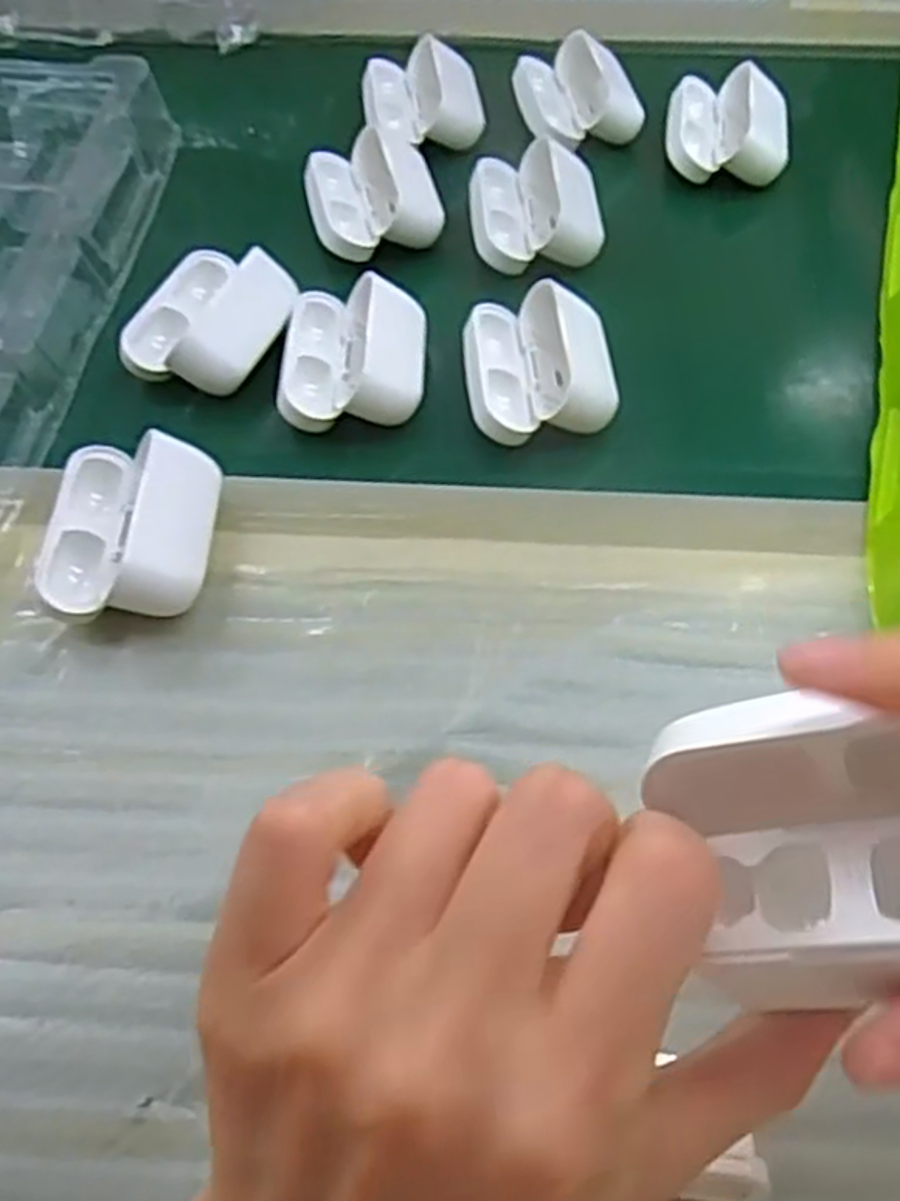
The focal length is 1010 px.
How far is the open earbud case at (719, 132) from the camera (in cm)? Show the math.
Opposite edges: (749, 60), (749, 186)
Physical size: about 5.8 cm
Apparent size = 186 - 60 = 126 px
Depth = focal length * physical size / apparent size = 1010 * 5.8 / 126 = 46.5 cm
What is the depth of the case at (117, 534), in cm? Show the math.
Opposite edges: (46, 527), (215, 527)
Physical size: about 5.6 cm
Apparent size = 215 - 46 = 169 px
Depth = focal length * physical size / apparent size = 1010 * 5.6 / 169 = 33.5 cm
